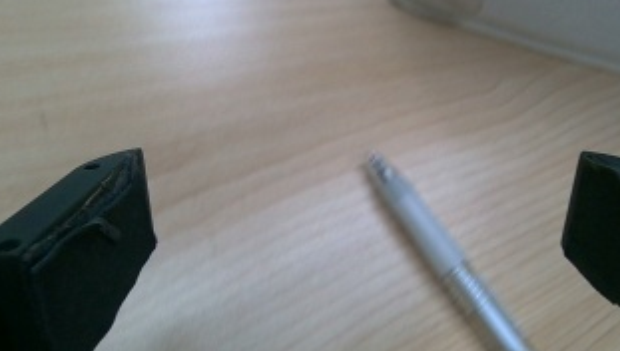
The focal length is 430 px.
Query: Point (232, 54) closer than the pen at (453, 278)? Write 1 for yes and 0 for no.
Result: 0
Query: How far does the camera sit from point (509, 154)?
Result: 19.1 cm.
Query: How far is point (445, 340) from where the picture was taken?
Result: 14.3 cm.
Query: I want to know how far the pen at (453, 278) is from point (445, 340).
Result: 2.0 cm.
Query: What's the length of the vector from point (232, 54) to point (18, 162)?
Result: 9.4 cm.
